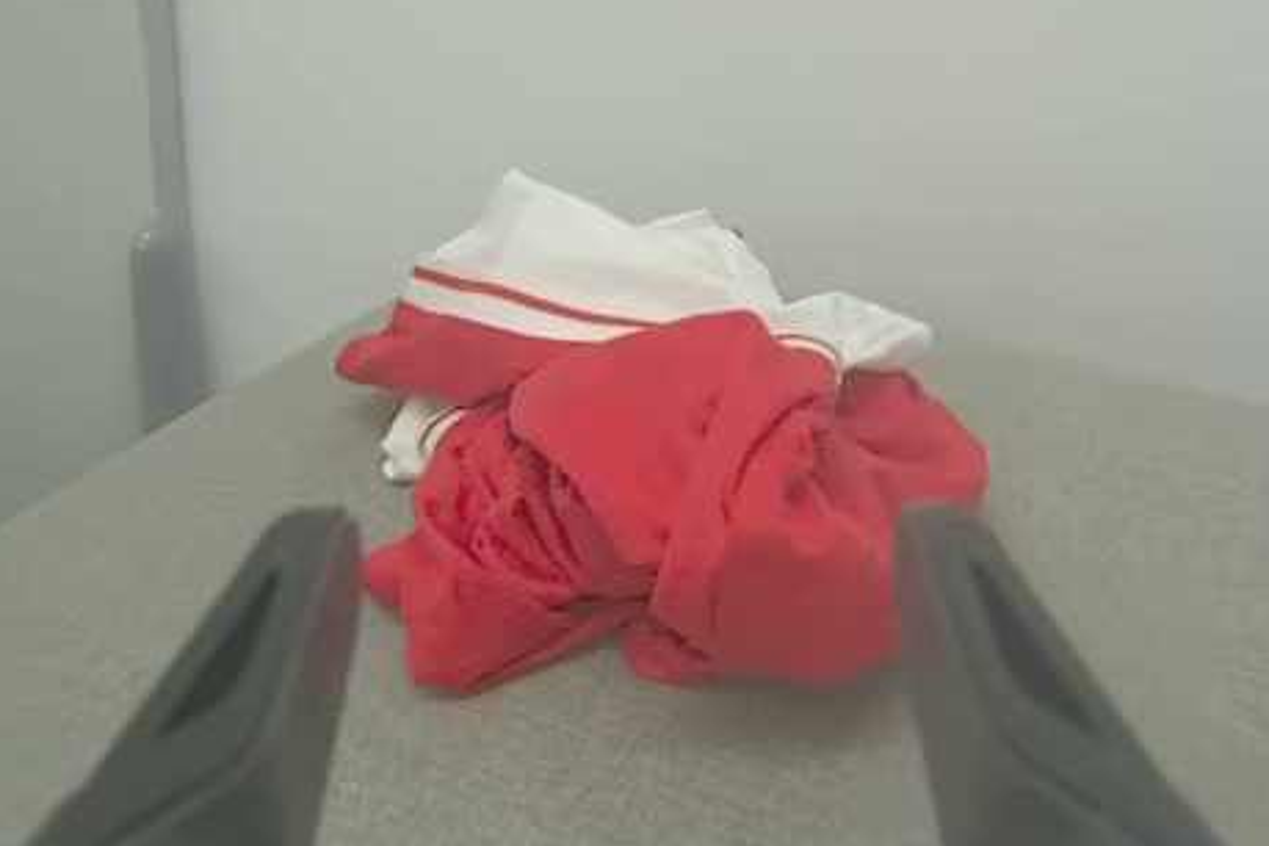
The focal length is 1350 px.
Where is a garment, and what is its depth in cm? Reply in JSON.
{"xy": [673, 471], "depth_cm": 27.8}
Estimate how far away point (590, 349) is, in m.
0.324
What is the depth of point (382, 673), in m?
0.320
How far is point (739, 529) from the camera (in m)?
0.260
